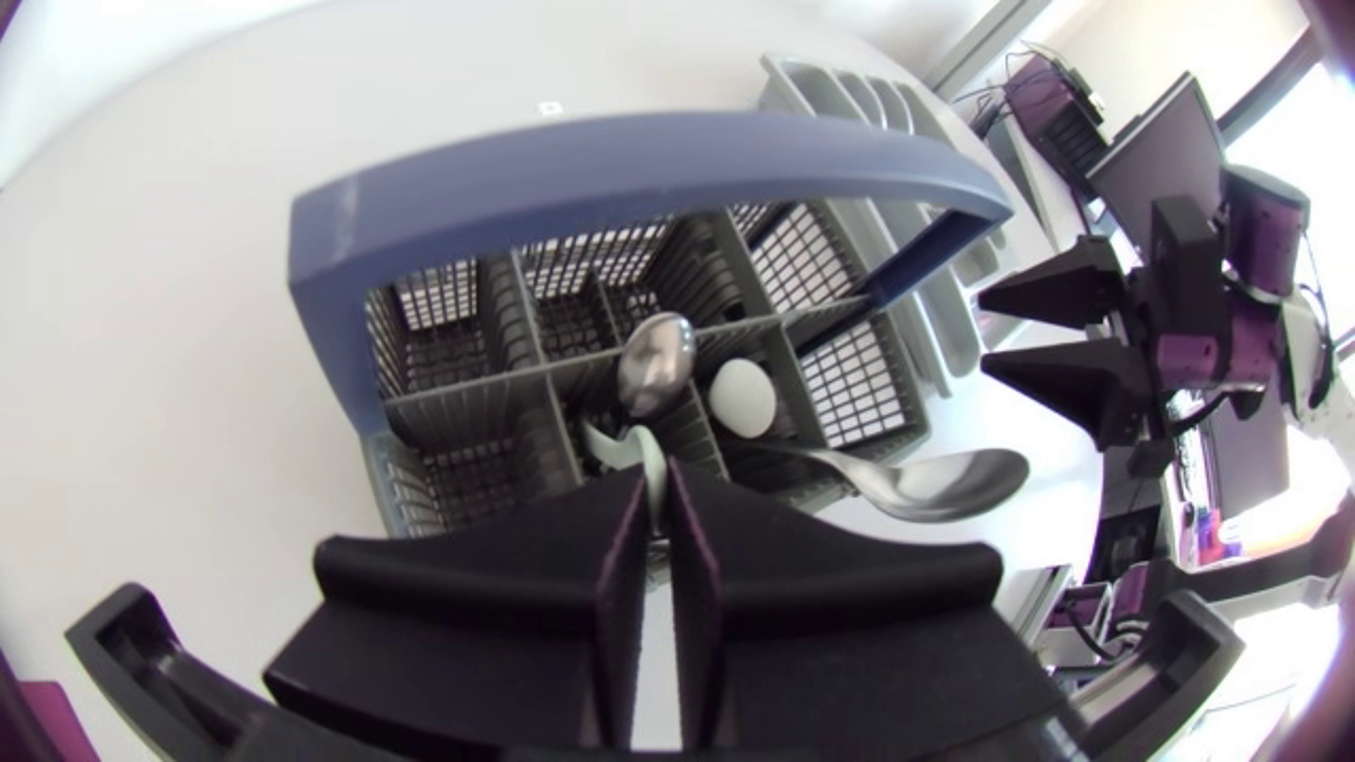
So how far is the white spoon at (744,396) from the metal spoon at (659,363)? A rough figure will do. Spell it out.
Three centimetres
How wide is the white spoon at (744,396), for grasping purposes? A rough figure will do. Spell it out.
Three centimetres
